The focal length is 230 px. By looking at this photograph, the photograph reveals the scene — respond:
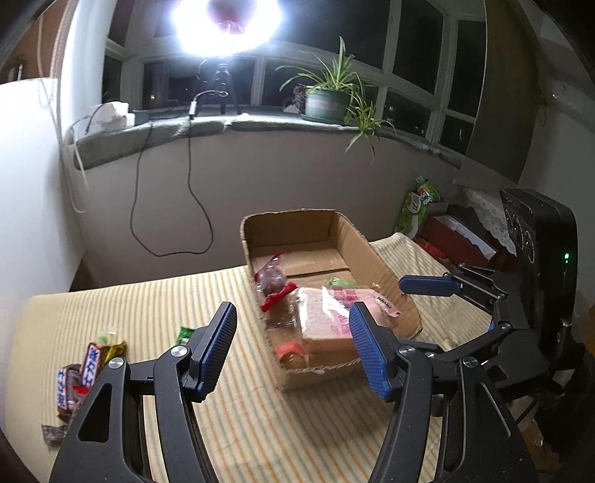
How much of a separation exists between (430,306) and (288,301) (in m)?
0.240

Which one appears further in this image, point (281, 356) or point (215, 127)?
point (215, 127)

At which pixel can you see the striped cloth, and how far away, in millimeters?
(156, 305), 264 millimeters

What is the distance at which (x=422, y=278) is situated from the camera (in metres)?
0.191

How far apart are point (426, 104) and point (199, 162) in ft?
6.235

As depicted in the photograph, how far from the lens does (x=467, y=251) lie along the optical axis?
0.690 metres

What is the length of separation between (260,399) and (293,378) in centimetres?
5.7

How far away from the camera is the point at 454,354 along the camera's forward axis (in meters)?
0.090

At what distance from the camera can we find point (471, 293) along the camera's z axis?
14.8cm

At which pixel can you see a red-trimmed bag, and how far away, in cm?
[273, 284], 26.8 cm

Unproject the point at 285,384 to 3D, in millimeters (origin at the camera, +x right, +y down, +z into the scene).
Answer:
(-7, 130, 188)

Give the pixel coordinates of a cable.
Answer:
[189,186]

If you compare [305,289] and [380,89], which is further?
[380,89]

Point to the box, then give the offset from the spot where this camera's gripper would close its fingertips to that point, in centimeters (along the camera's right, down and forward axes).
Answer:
(372, 253), offset (11.4, -2.6, 18.6)

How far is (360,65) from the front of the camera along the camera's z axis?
110.2 cm

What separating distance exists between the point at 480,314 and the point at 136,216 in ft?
2.673

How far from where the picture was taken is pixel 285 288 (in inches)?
10.39

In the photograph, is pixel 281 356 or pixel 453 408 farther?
pixel 281 356

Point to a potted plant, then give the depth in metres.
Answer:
(331, 100), 0.574 metres

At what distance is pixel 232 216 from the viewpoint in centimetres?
63.2

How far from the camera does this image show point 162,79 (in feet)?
2.748

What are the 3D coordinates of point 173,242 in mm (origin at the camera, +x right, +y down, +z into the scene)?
(-342, -12, 588)
